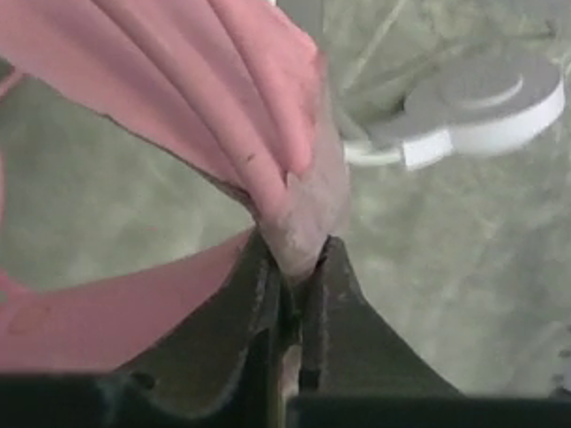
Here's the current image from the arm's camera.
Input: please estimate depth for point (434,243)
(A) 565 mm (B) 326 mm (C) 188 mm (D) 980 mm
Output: A
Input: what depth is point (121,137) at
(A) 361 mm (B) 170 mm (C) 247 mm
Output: A
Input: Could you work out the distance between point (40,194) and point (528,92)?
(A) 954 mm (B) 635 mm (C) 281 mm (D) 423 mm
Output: C
